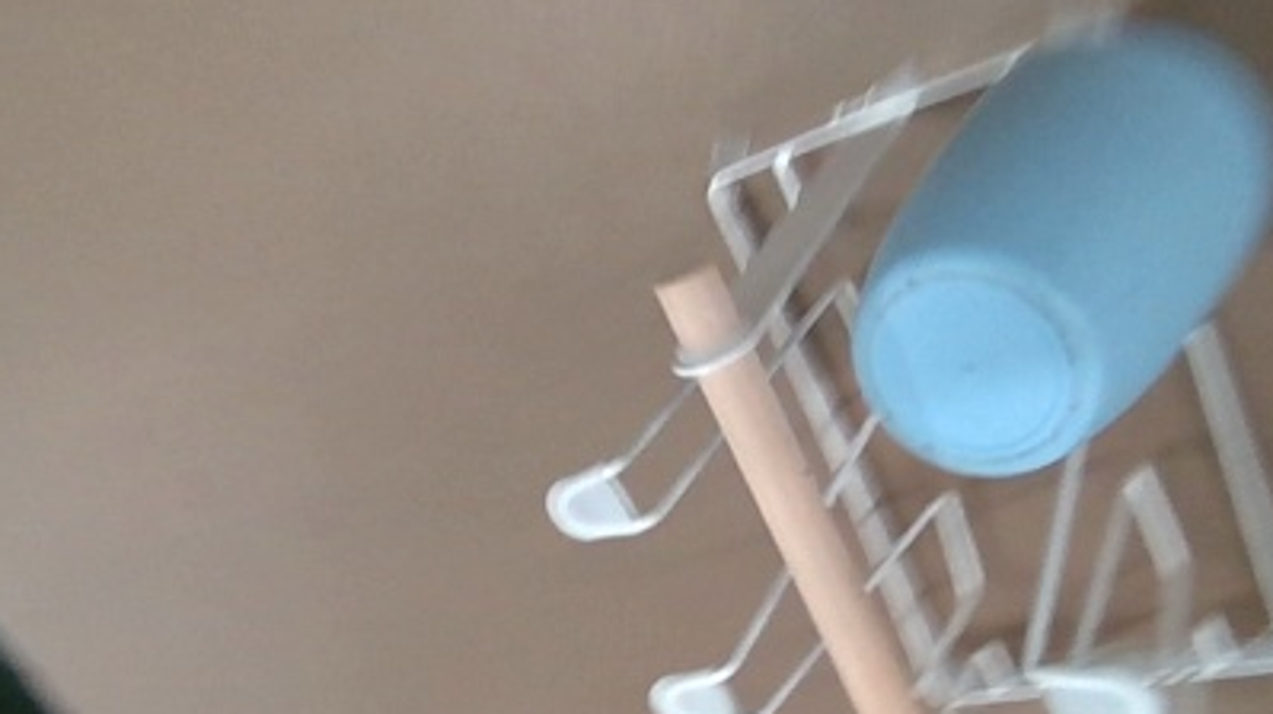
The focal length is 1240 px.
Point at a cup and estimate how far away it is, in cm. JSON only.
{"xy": [1060, 259], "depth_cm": 23.5}
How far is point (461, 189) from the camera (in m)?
0.47
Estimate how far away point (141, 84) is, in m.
0.51
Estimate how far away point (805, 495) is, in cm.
26.8
